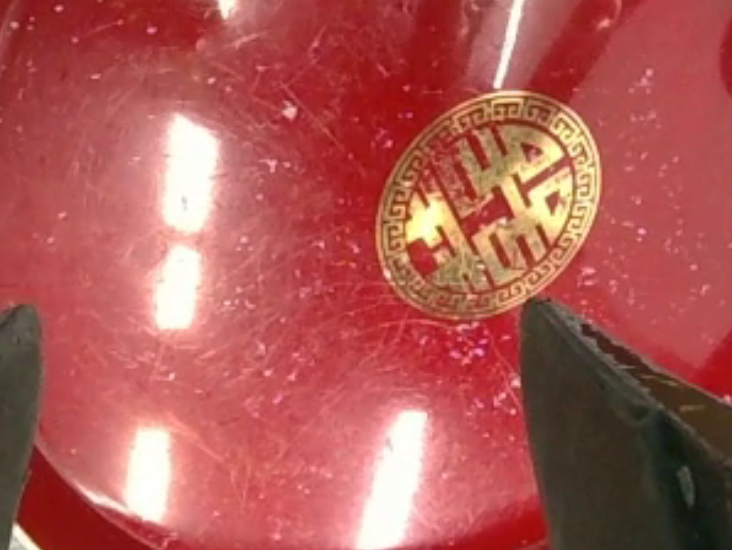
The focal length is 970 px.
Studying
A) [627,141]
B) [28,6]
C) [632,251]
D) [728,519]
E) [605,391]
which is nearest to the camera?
[728,519]

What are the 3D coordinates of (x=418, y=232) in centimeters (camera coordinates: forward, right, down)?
(26.8, 1.4, -1.2)

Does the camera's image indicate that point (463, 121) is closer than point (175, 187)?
No

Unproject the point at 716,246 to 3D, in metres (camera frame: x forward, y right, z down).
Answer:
(0.317, 0.111, -0.010)

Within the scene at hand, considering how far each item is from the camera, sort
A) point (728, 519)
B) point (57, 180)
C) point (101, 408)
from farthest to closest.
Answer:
point (101, 408) → point (57, 180) → point (728, 519)

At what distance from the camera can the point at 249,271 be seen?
25.4 centimetres

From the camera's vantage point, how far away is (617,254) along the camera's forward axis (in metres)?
0.301

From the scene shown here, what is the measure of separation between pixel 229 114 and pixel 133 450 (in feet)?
0.329

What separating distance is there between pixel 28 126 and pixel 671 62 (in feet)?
0.578

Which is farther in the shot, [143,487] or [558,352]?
[143,487]

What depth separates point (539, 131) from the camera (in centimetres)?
26.8

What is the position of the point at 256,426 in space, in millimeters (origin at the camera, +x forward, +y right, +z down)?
(280, -32, 43)

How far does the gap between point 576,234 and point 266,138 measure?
0.341 ft

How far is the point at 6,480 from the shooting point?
0.139 metres

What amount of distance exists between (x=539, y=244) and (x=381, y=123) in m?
0.068

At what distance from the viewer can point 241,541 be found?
29.9 centimetres

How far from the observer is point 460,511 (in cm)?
33.0

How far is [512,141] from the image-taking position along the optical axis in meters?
0.266

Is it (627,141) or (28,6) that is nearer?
(28,6)

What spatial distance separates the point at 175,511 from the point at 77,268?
0.288ft

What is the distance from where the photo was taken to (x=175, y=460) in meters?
0.275

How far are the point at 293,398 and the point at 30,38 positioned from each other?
0.418 feet

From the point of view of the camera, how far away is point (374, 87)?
0.795 feet
